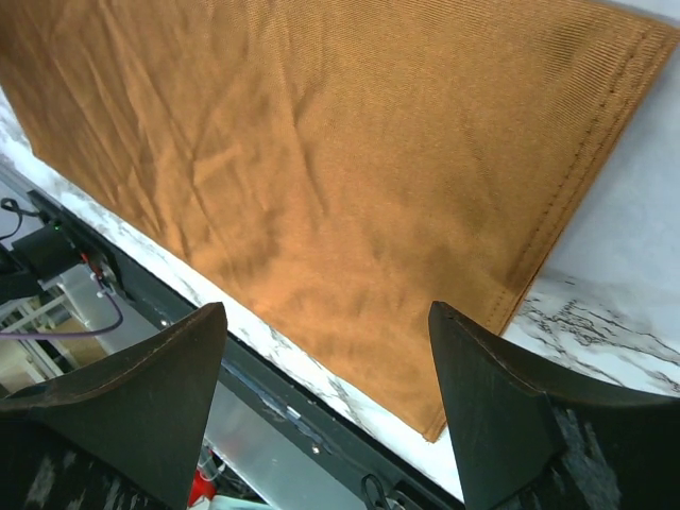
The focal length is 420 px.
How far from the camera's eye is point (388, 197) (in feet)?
0.554

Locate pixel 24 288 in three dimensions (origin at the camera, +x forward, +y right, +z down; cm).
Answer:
(49.8, -38.4, 3.8)

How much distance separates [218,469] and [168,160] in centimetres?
96.2

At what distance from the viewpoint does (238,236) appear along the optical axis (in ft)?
0.882

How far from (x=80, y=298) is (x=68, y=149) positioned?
0.568 m

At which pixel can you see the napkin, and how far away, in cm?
(318, 138), 17.6 cm

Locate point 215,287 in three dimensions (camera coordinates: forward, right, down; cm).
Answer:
(34.9, -10.7, 2.5)

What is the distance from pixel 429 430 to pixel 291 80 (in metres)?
0.211

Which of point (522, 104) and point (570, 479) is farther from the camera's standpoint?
point (522, 104)

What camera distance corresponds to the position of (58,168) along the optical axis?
0.429 meters

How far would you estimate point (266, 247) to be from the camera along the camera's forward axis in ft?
0.830

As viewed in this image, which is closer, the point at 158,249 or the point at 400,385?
the point at 400,385

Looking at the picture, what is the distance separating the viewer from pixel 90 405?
0.071 meters

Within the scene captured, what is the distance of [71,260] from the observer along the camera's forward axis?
540 millimetres

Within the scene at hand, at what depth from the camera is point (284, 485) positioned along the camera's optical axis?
2.017ft

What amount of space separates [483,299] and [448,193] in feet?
0.155

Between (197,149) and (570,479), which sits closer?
(570,479)

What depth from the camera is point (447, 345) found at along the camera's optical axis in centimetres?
12.5
